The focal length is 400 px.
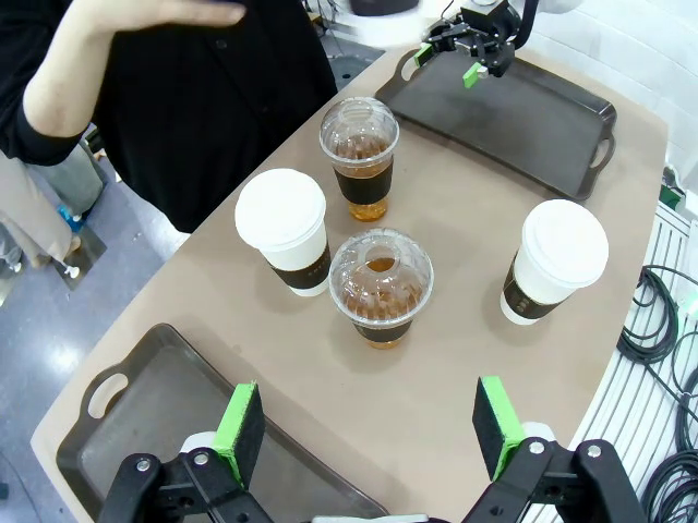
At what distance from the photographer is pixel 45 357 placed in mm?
1463

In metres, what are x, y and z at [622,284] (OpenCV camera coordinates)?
(0.384, 0.025, 0.462)

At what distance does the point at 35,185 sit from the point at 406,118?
5.438 ft

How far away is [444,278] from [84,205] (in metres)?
1.922

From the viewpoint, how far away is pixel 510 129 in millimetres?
599

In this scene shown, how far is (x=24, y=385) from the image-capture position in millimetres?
1415

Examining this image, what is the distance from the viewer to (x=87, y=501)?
0.381 meters

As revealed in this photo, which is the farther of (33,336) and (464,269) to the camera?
(33,336)

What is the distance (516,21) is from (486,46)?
82 millimetres

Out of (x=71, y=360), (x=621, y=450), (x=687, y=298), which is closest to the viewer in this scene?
(x=621, y=450)

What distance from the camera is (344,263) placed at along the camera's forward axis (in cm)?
34.0

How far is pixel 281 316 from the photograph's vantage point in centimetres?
50.1

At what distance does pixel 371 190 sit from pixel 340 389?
24.3cm

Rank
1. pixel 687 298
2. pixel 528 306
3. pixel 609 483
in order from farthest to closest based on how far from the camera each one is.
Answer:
pixel 687 298 > pixel 528 306 > pixel 609 483

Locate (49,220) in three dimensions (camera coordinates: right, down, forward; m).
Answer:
(-1.377, -0.216, 1.444)

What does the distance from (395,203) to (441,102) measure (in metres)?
0.233

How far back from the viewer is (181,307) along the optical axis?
1.711ft

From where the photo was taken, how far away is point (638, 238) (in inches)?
19.25

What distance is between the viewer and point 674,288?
1.901 feet

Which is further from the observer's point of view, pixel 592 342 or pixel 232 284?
pixel 232 284

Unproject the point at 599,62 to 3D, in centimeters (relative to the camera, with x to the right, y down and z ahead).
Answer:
(79.9, -65.4, 95.9)

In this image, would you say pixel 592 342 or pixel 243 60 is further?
pixel 243 60

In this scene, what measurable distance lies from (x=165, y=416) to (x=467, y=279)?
17.03 inches
